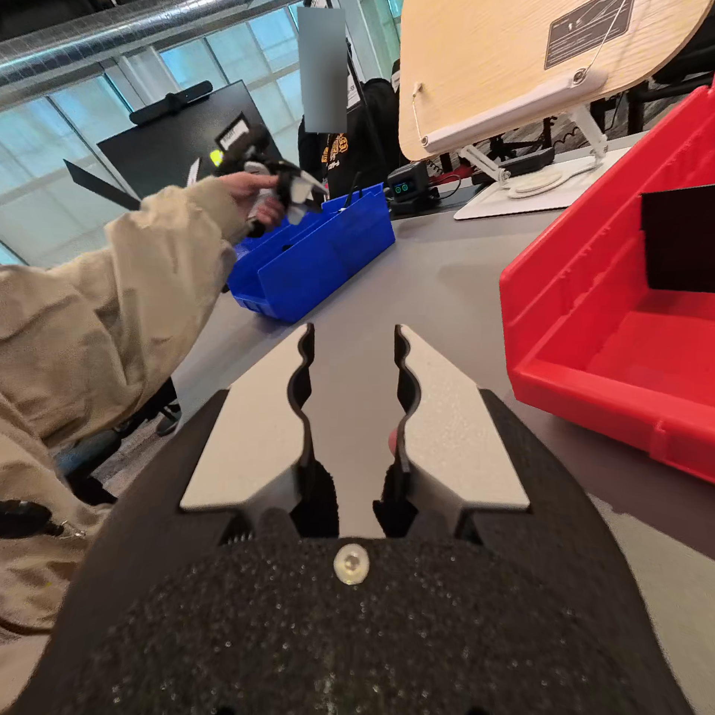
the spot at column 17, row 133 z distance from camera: 3.49 m
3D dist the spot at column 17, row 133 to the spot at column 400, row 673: 5.88 m
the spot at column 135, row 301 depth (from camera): 0.43 m
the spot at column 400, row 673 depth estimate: 0.04 m
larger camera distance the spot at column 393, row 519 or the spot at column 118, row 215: The spot at column 118, row 215
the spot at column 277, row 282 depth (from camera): 0.45 m
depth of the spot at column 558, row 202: 0.40 m
